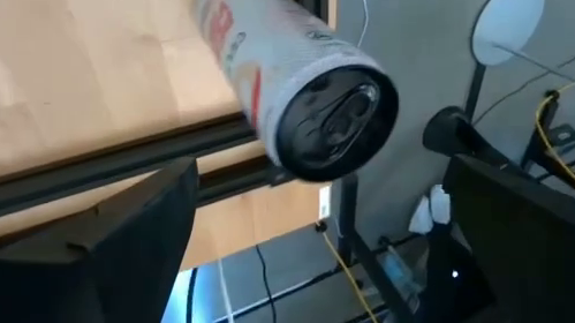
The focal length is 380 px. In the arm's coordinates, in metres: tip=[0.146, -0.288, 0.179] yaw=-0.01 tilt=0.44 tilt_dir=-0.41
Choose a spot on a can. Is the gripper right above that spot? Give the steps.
Can: at (317, 96)
Going straight down, the gripper lands at: (261, 102)
Gap right in the picture ~ 0.019 m
Gap up in the picture ~ 0.004 m
Picture right, in the arm's axes = (cos(yaw), sin(yaw)) = (cos(-0.01), sin(-0.01)) = (1.000, -0.010)
Picture up, in the arm's axes = (-sin(yaw), cos(yaw)) = (0.010, 1.000)
Move = gap right * picture right + gap up * picture up = 0.019 * (1.000, -0.010) + 0.004 * (0.010, 1.000) = (0.019, 0.004) m
New position = tip + move = (0.146, -0.288) + (0.019, 0.004) = (0.165, -0.284) m
Distance to move = sqrt(0.019**2 + 0.004**2) = 0.019 m
Lined up (within 0.02 m)? 0.019 < 0.02, so yes
